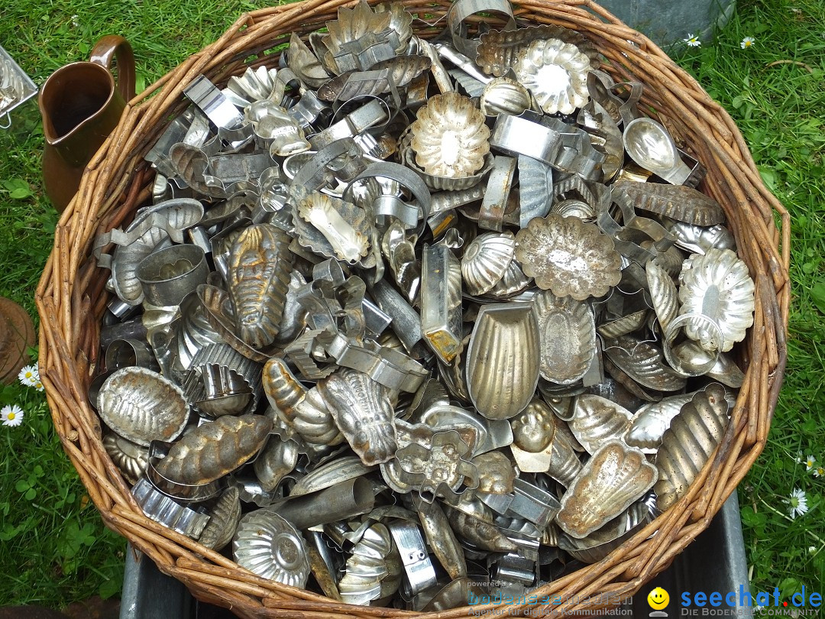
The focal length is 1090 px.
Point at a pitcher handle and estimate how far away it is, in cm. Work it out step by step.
Location: (123, 62)
Edges: (104, 37), (134, 97)
Apparent size = √((134 − 104)² + (97 − 37)²) = 67 px
True size ≈ 6.2 cm
Distance from the camera = focal length × true size / apparent size = 1090 × 6.2 / 67 = 100.9 cm
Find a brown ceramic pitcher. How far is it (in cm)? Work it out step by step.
Location: (82, 114)
Edges: (49, 198), (114, 37)
Apparent size = √((114 − 49)² + (198 − 37)²) = 174 px
True size ≈ 15.4 cm
Distance from the camera = focal length × true size / apparent size = 1090 × 15.4 / 174 = 96.5 cm
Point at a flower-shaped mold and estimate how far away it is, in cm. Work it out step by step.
Location: (568, 257)
Edges: (516, 235), (620, 278)
Apparent size = √((620 − 516)² + (278 − 235)²) = 113 px
True size ≈ 8.3 cm
Distance from the camera = focal length × true size / apparent size = 1090 × 8.3 / 113 = 80.1 cm
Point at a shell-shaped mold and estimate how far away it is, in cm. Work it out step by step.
Location: (260, 281)
Edges: (255, 348), (261, 224)
Apparent size = √((261 − 255)² + (348 − 224)²) = 124 px
True size ≈ 8.7 cm
Distance from the camera = focal length × true size / apparent size = 1090 × 8.7 / 124 = 76.5 cm
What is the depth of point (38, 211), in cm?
115.1
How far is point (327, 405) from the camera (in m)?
0.747
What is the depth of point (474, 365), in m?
0.767
